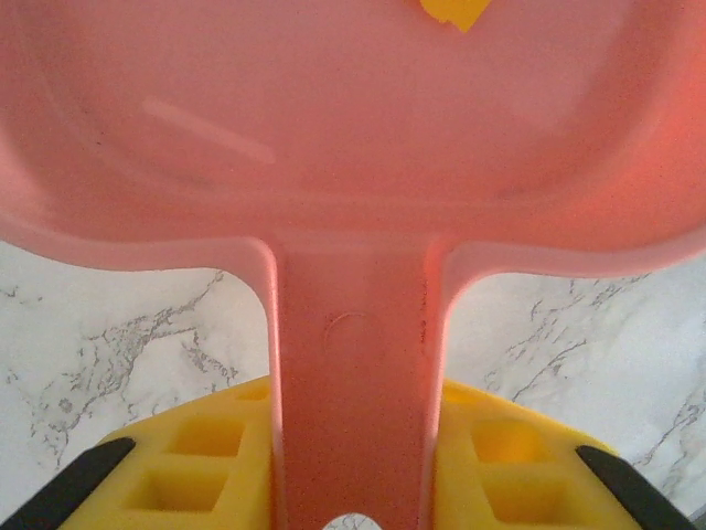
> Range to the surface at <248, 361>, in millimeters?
130 millimeters
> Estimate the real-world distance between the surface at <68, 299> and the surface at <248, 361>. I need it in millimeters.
52 millimeters
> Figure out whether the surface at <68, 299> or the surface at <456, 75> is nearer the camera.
the surface at <456, 75>
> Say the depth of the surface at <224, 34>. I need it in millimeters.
85 millimeters
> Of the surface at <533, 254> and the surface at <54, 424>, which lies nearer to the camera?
the surface at <533, 254>
